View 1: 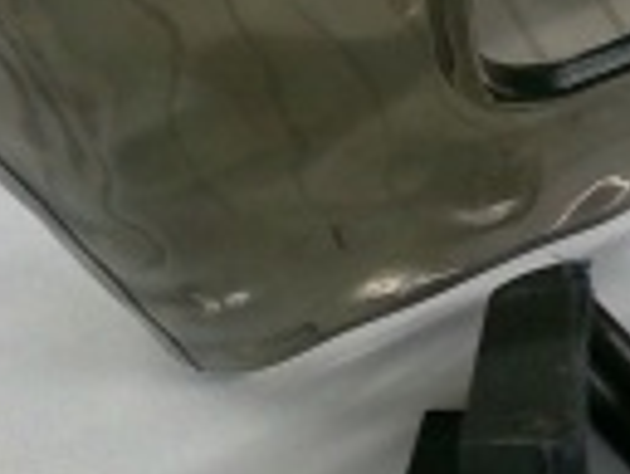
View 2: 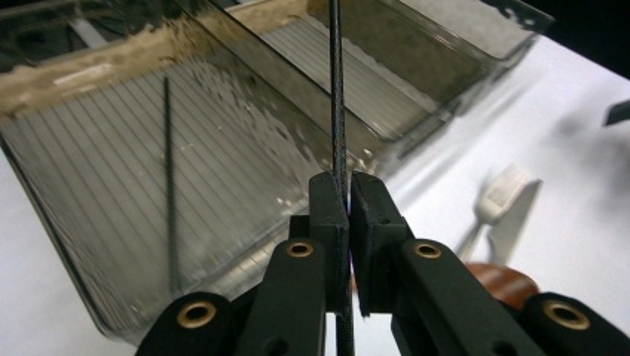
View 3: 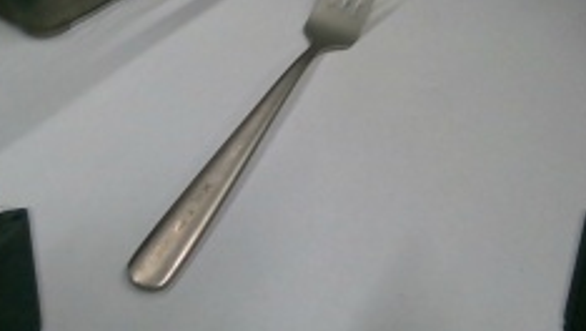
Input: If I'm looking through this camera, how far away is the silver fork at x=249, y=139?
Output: 19.0cm
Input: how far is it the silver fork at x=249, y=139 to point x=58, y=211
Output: 6.8cm
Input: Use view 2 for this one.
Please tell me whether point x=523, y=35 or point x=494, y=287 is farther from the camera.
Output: Point x=523, y=35
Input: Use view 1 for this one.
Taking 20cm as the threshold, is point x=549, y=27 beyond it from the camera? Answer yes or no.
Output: No
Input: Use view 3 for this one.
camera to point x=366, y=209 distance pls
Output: 17.9cm
